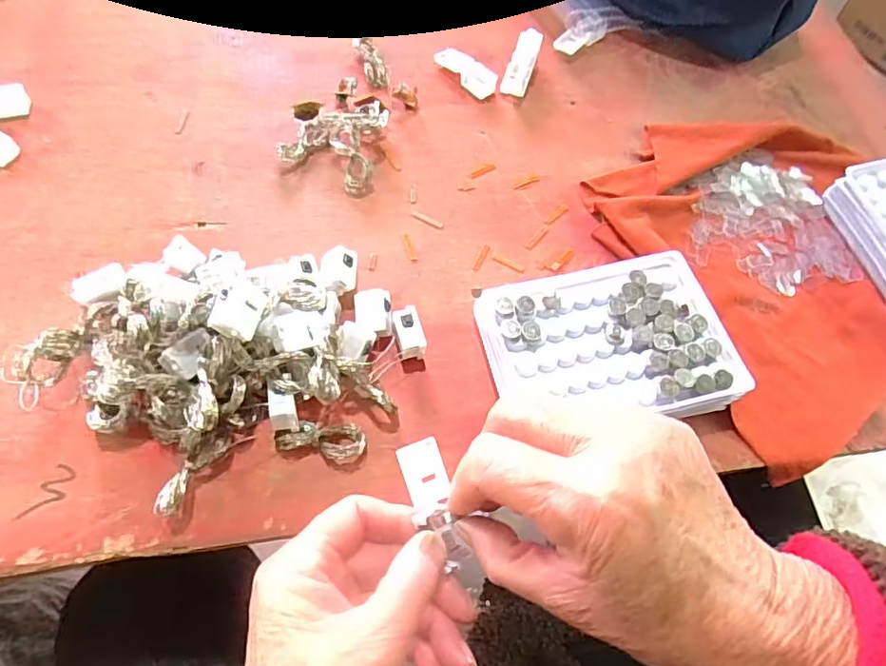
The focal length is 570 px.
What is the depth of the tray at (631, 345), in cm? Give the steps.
Edge pixels: (491, 375), (723, 326)
Actual size ≈ 13.8 cm
Apparent size = √((723 - 491)² + (375 - 326)²) = 237 px
Distance from the camera = focal length · actual size / apparent size = 570 · 13.8 / 237 = 33.2 cm
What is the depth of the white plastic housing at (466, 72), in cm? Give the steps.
Edge pixels: (438, 52), (494, 93)
Actual size ≈ 5.5 cm
Apparent size = √((494 - 438)² + (93 - 52)²) = 69 px
Distance from the camera = focal length · actual size / apparent size = 570 · 5.5 / 69 = 45.4 cm
